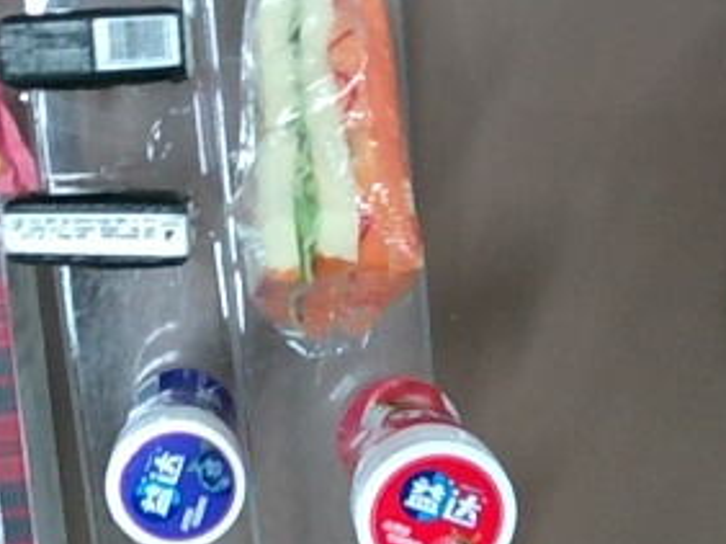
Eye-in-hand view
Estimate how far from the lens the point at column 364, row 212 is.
30.4 centimetres
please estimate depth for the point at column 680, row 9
54.8 centimetres
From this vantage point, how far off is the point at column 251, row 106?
34.2 centimetres
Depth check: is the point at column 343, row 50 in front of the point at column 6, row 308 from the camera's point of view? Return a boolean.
true
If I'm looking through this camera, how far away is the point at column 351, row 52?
33.6 centimetres
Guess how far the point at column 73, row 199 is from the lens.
39.0 centimetres
